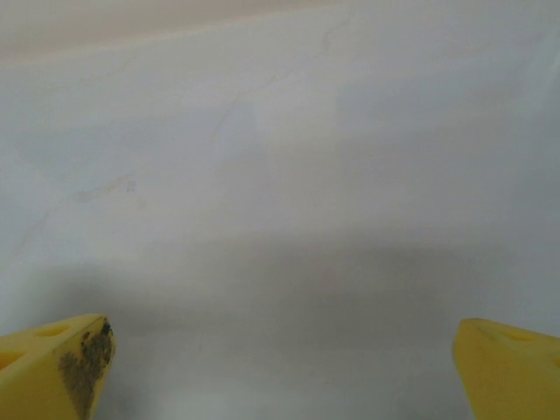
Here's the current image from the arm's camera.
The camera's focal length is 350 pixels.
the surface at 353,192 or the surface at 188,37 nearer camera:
the surface at 353,192
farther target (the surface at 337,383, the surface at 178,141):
the surface at 178,141
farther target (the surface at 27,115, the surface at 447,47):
the surface at 27,115
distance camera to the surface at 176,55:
37cm
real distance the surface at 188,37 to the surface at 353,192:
29cm
